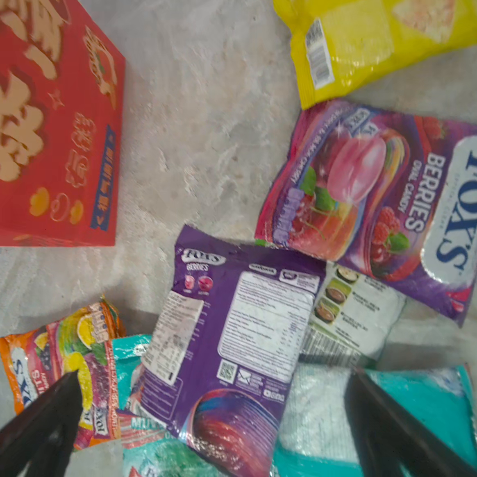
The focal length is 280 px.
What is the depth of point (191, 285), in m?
0.237
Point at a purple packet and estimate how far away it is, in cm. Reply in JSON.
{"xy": [220, 358], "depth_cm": 19.8}
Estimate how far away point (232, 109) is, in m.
0.276
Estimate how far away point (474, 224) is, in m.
0.182
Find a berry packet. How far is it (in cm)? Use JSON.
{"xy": [381, 197], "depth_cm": 19.4}
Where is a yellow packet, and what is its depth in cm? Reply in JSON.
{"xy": [362, 30], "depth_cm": 20.7}
